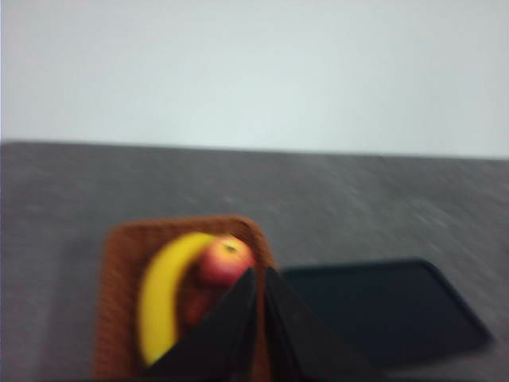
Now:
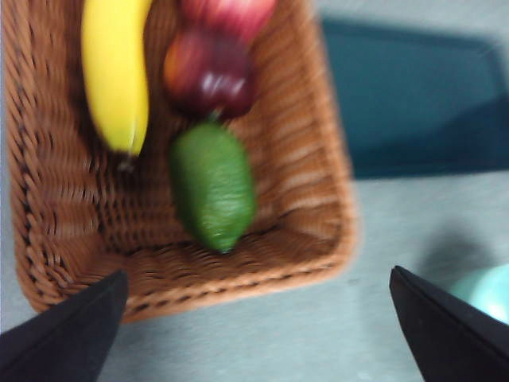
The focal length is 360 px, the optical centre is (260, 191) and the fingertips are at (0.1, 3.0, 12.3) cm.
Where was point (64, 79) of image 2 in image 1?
[126, 336]
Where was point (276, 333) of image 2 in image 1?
out of view
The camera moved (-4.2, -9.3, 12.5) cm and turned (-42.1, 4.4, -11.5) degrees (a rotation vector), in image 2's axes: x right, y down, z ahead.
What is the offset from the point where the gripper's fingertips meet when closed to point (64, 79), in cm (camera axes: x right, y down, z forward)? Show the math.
Same point in image 1: (126, 336)
Lens distortion: small
Corrected for the turn = (126, 336) rotated by (42.1, -4.4, 11.5) degrees = (91, 25)
Parallax in y = 25 - 79 = -54 px
Pixels from centre = 25 - 191 = -166 px
Depth = (focal length * move down - pixels from centre * move ahead) / parallax = (360 * (-9.3) - (-166) * 12.5) / (-54) = (-3348 - (-2075)) / (-54) = -1273 / (-54) = 23.6 cm
Right of the camera = (x - centre x) * depth / focal length = (64 - 260) * 23.6 / 360 = -12.8 cm
Down from the camera = (y - centre y) * depth / focal length = (79 - 191) * 23.6 / 360 = -7.3 cm
From the fingertips = (right, down, depth) - fingertips = (-12.8, -7.3, 23.6) - (0.1, 3.0, 12.3) = (-12.9, -10.3, 11.3) cm
Between the fingers? no
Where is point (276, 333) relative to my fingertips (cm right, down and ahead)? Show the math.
Same point in image 1: out of view, so can't triangulate
Estimated depth ~ 27.4 cm
Right of the camera = (x - centre x) * depth / focal length = (276 - 260) * 27.4 / 360 = 1.2 cm
Down from the camera = (y - centre y) * depth / focal length = (333 - 191) * 27.4 / 360 = 10.8 cm
From the fingertips = (right, down, depth) - fingertips = (1.2, 10.8, 27.4) - (0.1, 3.0, 12.3) = (1.1, 7.8, 15.1) cm
Between the fingers? no
